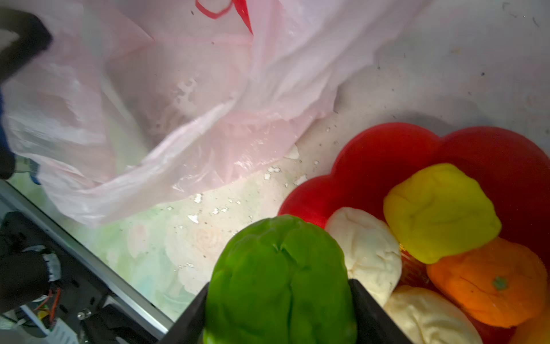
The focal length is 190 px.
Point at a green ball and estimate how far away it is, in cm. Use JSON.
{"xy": [279, 296], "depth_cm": 7.1}
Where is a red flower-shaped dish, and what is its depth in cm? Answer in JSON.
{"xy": [392, 149], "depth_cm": 16.5}
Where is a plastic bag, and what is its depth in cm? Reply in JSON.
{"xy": [159, 103], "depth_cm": 25.0}
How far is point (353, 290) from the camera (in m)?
0.084
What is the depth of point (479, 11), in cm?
19.0
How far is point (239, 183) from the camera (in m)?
0.231
